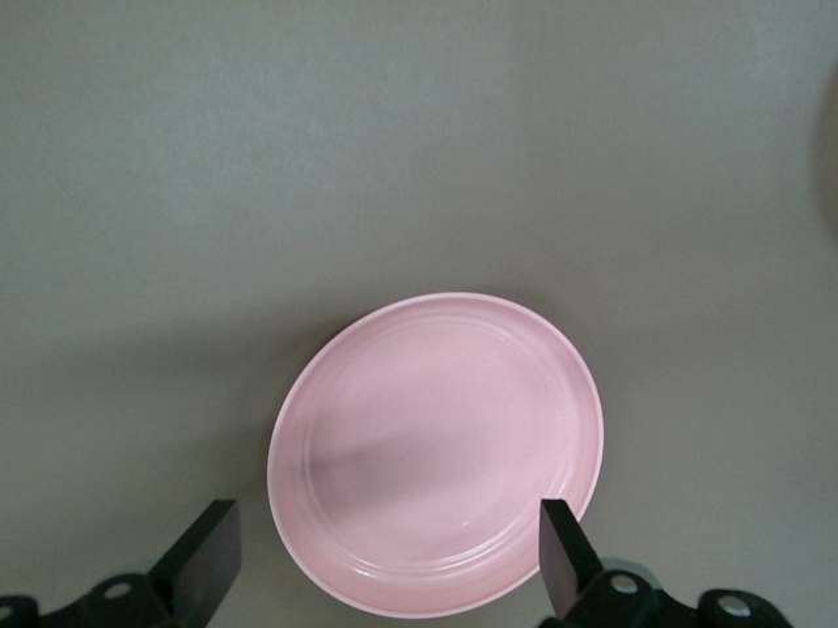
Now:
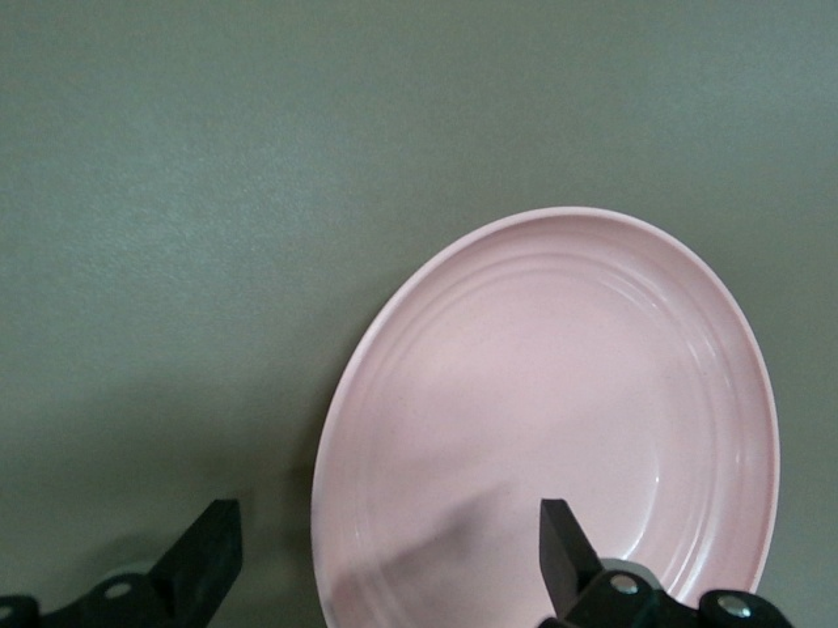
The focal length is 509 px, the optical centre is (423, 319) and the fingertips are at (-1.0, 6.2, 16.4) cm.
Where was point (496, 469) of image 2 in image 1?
[403, 425]
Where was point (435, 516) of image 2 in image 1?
[351, 447]
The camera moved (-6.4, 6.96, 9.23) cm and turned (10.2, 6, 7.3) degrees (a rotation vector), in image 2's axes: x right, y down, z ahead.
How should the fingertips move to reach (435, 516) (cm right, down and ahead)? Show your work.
In image 1: (351, 447)
Lens distortion: small
Corrected for the turn = (351, 447) rotated by (-10.2, -6, -7.3) degrees = (313, 565)
Parallax in x = 313 − 435 = -122 px
Pixels from centre = 313 − 423 = -110 px
Depth = (focal length × move right − pixels from centre × move ahead) ÷ parallax = (509 × (-6.4) − (-110) × 9.23) ÷ (-122) = (-3257.6 − (-1015.3)) ÷ (-122) = -2242.3 ÷ (-122) = 18.4 cm
Right of the camera = (x − centre x) × depth ÷ focal length = (435 − 423) × 18.4 ÷ 509 = 0.4 cm
Down from the camera = (y − centre y) × depth ÷ focal length = (516 − 319) × 18.4 ÷ 509 = 7.1 cm
From the fingertips = (right, down, depth) − fingertips = (0.4, 7.1, 18.4) − (-1.0, 6.2, 16.4) = (1.4, 0.9, 2.0) cm
Would closing now pinch that exact spot? no
